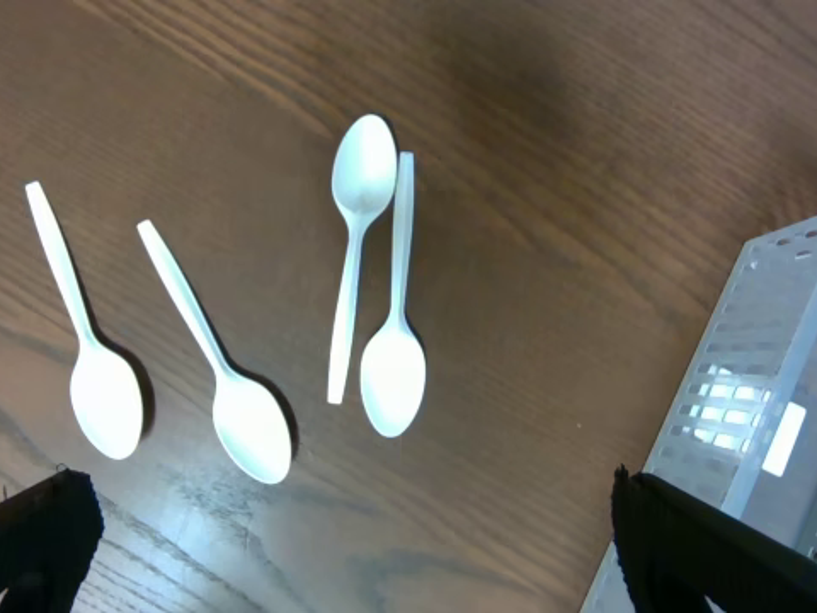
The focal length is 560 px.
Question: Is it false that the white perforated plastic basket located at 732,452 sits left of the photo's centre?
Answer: Yes

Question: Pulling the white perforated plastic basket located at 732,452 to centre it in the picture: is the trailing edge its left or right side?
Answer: Right

